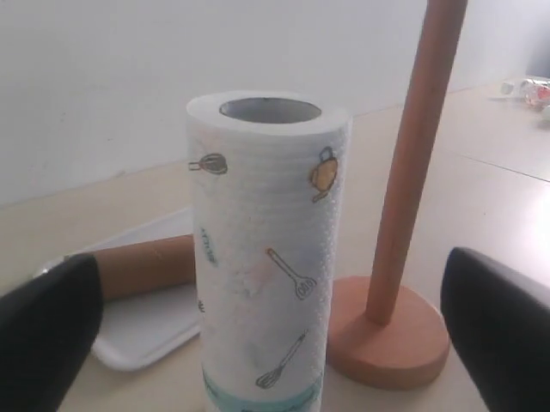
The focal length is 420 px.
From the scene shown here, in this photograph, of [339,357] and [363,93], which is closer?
[339,357]

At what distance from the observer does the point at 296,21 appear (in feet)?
2.756

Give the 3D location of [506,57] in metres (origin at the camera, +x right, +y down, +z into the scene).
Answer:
(0.820, -0.458, 1.504)

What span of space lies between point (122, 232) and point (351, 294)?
0.301m

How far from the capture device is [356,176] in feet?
2.457

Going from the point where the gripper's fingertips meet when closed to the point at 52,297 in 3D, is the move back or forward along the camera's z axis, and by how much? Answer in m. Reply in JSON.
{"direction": "back", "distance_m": 0.028}

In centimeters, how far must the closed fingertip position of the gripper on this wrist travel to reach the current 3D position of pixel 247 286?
9.3

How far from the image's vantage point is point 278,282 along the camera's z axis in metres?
0.208

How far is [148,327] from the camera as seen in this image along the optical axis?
15.44 inches

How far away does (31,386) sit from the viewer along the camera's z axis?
8.5 cm

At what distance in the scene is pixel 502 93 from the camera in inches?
56.71

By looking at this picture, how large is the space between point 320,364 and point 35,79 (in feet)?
1.741

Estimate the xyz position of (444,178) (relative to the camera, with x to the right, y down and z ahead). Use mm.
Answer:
(305, -14, 757)

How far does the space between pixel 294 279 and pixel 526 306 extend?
0.424 feet

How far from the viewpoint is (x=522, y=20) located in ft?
4.830

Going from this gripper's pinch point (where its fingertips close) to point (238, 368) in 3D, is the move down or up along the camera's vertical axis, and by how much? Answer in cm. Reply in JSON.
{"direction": "down", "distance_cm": 6.9}

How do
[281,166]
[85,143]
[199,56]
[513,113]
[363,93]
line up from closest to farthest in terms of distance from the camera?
[281,166], [85,143], [199,56], [363,93], [513,113]

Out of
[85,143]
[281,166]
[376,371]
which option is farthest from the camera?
[85,143]

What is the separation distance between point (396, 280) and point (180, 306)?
0.685ft

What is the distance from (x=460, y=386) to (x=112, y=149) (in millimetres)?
571

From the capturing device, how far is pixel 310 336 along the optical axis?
0.768ft

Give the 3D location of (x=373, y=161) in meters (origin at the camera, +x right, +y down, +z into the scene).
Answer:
(0.193, -0.049, 0.816)

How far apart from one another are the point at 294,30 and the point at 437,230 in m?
0.490

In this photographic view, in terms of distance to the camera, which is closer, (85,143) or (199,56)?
(85,143)

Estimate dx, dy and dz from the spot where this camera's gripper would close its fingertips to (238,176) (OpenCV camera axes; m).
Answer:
(-0.017, -0.036, 0.065)

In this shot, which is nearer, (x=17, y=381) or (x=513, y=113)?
(x=17, y=381)

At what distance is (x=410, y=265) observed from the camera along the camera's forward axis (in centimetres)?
50.7
